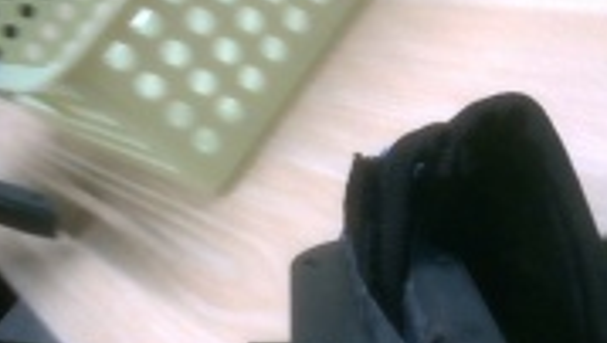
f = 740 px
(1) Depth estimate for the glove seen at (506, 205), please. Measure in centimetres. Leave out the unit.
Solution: 10.6
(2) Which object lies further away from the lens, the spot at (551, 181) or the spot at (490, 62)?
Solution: spot at (490, 62)
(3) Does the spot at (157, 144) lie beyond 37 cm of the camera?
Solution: No.
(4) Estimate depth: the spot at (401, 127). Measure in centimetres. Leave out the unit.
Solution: 25.4
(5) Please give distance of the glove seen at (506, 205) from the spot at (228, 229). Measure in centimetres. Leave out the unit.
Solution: 18.1
